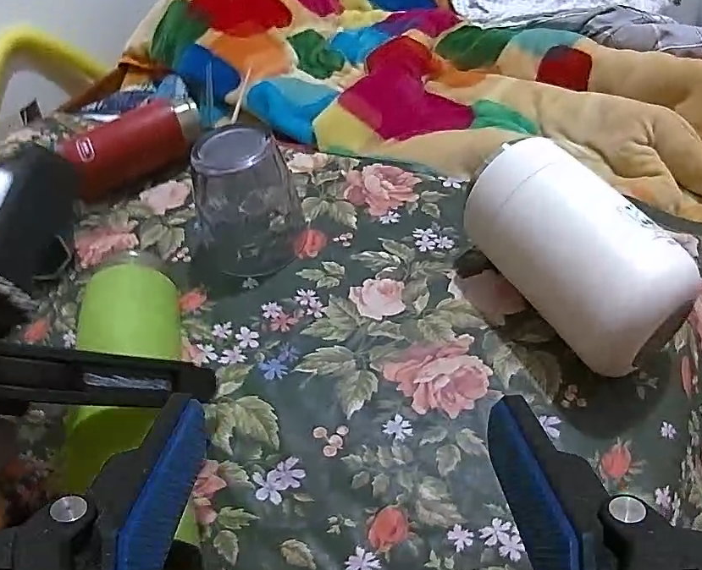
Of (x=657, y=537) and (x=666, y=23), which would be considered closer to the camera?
(x=657, y=537)

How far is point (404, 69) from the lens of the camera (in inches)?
26.19

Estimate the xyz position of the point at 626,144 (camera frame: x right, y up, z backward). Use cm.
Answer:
(33.7, 17.0, -56.0)

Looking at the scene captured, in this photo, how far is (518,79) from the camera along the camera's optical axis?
694 mm

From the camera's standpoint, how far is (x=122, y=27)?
1511mm

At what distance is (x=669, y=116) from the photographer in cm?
55.1

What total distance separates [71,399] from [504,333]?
0.240 m

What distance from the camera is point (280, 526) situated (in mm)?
240

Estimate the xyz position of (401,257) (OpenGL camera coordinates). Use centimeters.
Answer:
(3.4, 1.9, -35.3)

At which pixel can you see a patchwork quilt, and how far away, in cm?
[358,55], 81.2 cm

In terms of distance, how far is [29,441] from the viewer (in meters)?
0.273

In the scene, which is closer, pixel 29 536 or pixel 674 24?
pixel 29 536

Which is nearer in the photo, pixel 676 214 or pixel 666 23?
pixel 676 214

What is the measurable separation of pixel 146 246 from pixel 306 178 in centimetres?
14.0

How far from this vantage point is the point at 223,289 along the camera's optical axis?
347 mm

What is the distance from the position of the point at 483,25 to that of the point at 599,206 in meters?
0.731

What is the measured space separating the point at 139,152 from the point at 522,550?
40.9 cm

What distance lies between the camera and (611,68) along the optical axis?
2.096ft
